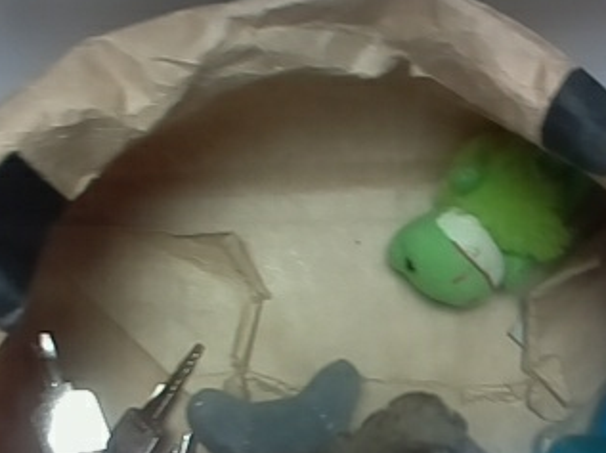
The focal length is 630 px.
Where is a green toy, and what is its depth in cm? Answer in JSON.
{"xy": [509, 211], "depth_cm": 20.1}
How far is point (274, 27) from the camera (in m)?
0.146
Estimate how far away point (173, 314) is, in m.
0.233
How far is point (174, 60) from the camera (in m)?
0.144
